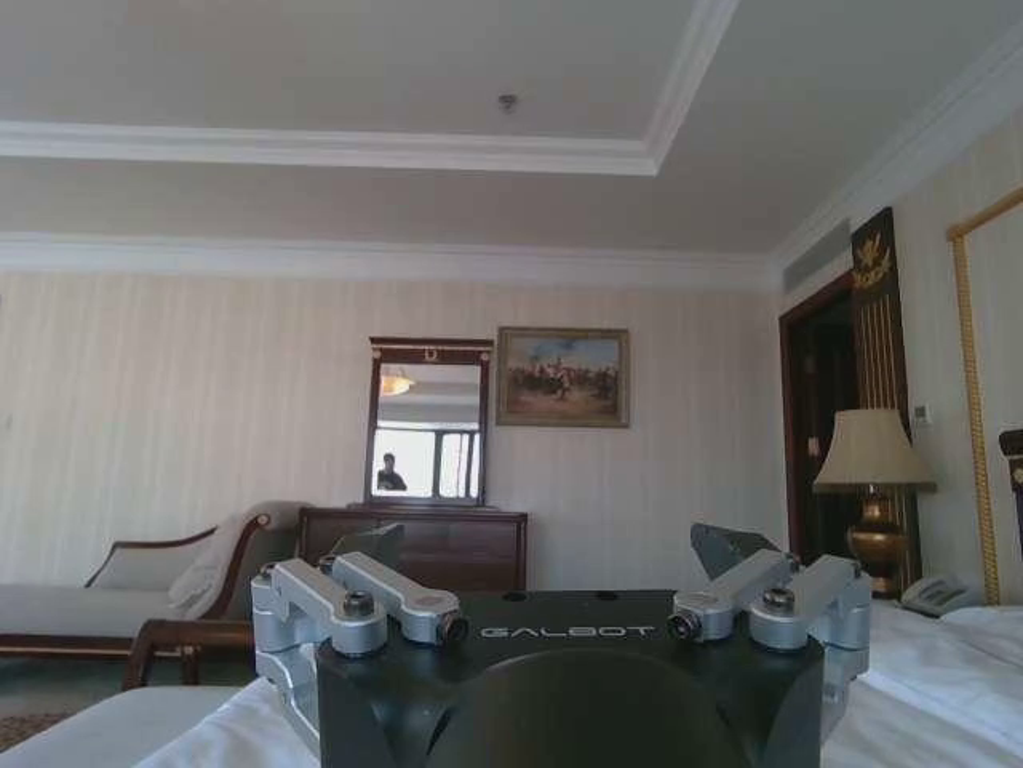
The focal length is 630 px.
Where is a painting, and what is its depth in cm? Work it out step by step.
Pixel: (561, 376)
Edge pixels: (495, 376), (628, 378)
Span in pixels = √((628 - 495)² + (378 - 376)²) = 133 px
Actual span ≈ 81.6 cm
Distance = focal length × actual span / span in pixels = 630 × 81.6 / 133 = 386.5 cm
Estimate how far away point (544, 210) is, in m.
3.475
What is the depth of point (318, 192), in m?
3.314
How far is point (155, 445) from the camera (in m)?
3.765
